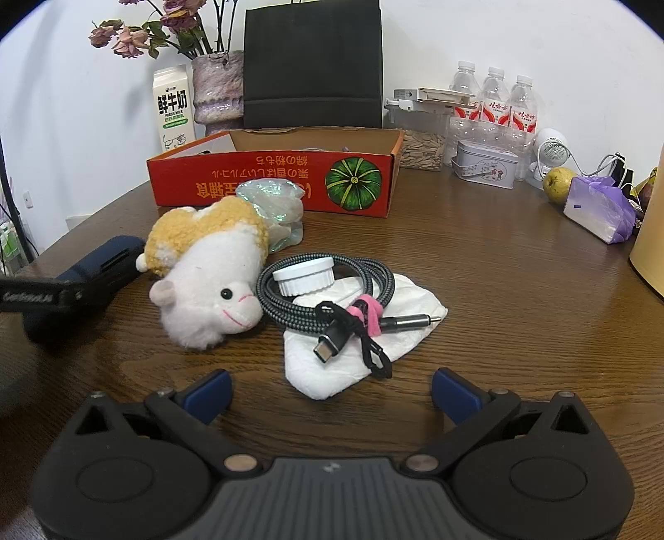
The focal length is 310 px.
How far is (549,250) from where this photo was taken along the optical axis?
278mm

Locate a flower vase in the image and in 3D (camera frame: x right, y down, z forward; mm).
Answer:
(218, 87), at (-214, -394, 445)

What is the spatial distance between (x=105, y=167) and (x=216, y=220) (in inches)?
36.19

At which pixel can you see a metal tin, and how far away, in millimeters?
[486, 162], 432 millimeters

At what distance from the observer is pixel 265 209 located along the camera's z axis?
0.779 feet

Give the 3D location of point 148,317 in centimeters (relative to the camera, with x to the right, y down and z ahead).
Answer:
(-13.4, 1.3, 19.5)

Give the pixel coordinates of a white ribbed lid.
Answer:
(305,276)

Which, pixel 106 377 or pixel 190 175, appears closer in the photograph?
pixel 106 377

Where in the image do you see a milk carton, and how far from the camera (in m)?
(174,108), 0.450 m

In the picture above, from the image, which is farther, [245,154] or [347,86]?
[347,86]

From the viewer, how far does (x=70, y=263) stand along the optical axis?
0.27m

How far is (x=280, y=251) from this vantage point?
0.26 m

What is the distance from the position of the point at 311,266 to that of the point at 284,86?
1.451ft

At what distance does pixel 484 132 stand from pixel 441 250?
1.270 ft

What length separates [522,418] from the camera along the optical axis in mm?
75

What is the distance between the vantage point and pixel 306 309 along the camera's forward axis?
0.536ft

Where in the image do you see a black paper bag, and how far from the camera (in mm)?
[311, 62], 410 mm

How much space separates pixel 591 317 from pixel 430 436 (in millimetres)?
188

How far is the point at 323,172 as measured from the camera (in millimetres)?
297

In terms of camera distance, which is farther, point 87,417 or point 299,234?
point 299,234

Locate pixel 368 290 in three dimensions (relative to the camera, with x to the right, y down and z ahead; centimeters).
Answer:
(2.1, -0.6, 18.2)

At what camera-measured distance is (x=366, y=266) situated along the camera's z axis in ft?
0.67

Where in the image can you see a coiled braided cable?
(332,291)
